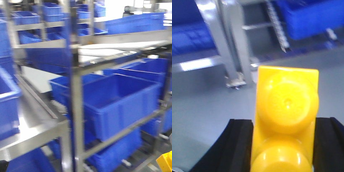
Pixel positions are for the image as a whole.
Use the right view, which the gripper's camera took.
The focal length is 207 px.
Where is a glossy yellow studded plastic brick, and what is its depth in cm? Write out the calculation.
Location: (284, 127)
Opposite edges: (254, 125), (314, 129)
Size in the image = √((314 - 254)² + (129 - 125)²) = 60 px
Actual size ≈ 3.0 cm
Depth = focal length × actual size / size in the image = 207 × 3.0 / 60 = 10.3 cm
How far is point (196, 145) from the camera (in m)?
1.01
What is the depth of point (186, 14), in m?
0.82
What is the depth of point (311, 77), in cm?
11.1
